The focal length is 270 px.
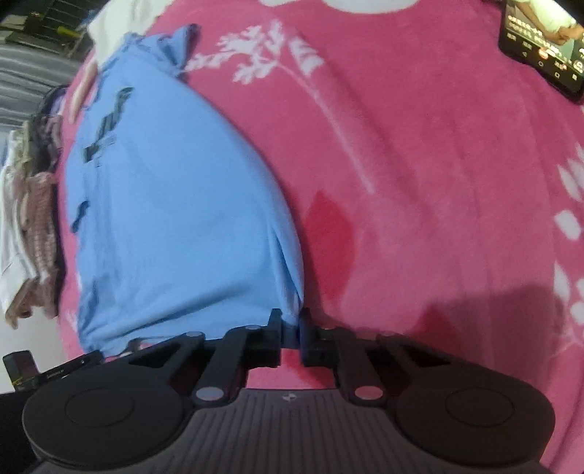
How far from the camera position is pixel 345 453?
3.9cm

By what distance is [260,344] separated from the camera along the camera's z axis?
0.085 metres

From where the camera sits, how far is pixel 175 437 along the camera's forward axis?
0.134 ft

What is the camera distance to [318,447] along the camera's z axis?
4.0 cm

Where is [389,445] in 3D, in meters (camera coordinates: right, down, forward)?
(0.020, 0.039, 0.039)

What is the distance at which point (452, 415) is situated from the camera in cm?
4.4

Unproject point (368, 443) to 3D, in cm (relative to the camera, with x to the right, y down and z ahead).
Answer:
(1.5, 3.8, 4.1)

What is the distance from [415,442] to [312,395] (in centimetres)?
2.7

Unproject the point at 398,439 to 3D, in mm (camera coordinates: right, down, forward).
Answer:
(22, 39, 41)

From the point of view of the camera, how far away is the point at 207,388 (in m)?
0.053

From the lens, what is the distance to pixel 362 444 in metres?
0.040

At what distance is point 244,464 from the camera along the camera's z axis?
0.118ft

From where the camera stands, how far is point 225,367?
62 mm

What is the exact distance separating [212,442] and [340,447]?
0.080 feet
